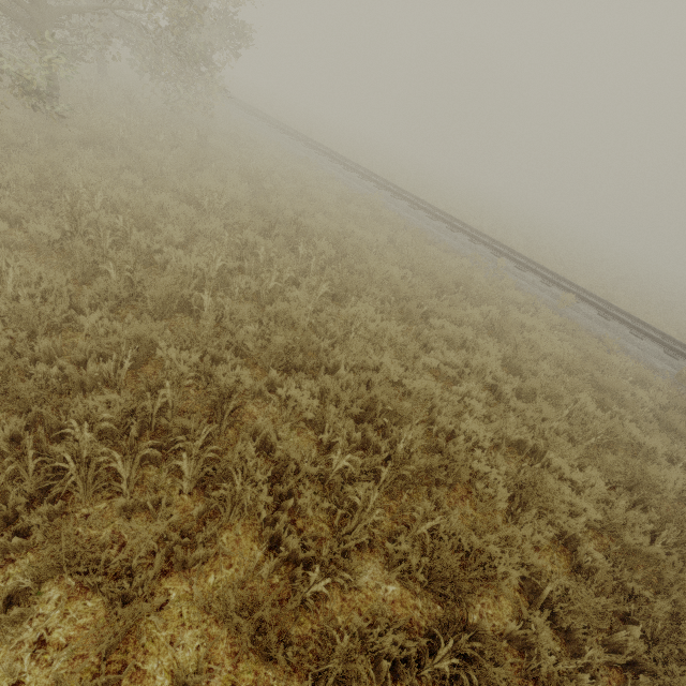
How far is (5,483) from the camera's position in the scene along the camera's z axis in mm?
2631

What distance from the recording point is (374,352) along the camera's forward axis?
241 inches

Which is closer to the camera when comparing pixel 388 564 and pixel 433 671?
pixel 433 671

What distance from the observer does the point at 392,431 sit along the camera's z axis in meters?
4.68

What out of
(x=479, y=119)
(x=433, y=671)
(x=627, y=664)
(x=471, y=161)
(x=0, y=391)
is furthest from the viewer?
(x=471, y=161)

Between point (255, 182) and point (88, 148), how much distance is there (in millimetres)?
4306

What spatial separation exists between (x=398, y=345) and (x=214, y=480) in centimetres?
367

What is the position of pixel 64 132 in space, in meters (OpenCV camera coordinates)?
(-6.54, -4.95, 8.06)

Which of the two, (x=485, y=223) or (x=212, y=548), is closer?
(x=212, y=548)

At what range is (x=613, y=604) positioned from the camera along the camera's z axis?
3445 millimetres

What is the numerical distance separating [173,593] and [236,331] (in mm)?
3241

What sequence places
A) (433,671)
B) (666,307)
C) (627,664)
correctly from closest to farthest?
1. (433,671)
2. (627,664)
3. (666,307)

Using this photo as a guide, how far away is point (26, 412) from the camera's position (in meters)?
3.21

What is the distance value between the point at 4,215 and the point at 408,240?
9.61 m

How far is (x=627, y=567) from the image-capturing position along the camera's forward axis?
4102 mm

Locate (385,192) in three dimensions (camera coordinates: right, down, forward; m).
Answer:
(1.99, -7.09, 16.14)

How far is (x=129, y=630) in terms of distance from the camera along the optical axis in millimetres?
2422

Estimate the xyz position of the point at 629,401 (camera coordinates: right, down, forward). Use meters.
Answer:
(6.22, 1.27, 7.45)

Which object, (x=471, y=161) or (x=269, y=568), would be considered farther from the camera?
(x=471, y=161)

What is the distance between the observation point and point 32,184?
606 cm
